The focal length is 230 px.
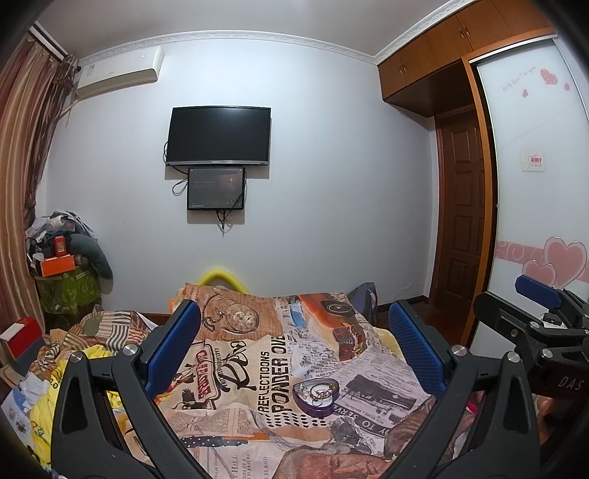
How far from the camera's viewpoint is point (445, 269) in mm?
1861

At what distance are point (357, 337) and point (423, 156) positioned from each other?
6.722ft

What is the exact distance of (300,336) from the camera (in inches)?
28.15

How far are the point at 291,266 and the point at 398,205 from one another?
1.127 m

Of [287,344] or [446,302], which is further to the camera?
[446,302]

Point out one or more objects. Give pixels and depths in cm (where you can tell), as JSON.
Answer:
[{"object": "wooden door", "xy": [459, 210], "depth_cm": 168.9}, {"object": "wardrobe", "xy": [533, 166]}, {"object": "printed bedspread", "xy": [257, 368], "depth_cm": 48.7}, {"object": "air conditioner", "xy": [120, 71]}, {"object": "bed", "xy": [279, 368], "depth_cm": 49.6}, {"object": "wall-mounted TV", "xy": [218, 136], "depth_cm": 137.3}]

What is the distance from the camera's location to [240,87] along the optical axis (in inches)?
55.95

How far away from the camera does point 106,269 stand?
1231 mm

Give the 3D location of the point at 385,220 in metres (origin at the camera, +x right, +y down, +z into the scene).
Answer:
(0.792, -0.145, 1.884)

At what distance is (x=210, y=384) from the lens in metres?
0.397

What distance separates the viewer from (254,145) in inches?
57.15

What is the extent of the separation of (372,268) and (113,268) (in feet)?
7.078

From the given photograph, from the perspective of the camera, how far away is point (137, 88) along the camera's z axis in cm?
117.6

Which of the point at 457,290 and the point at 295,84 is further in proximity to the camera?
the point at 457,290

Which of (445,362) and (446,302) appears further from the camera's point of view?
(446,302)

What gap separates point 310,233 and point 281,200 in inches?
12.92

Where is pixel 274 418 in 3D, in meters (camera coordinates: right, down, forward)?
(-0.039, 0.343, 0.326)

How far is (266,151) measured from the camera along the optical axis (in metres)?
1.480
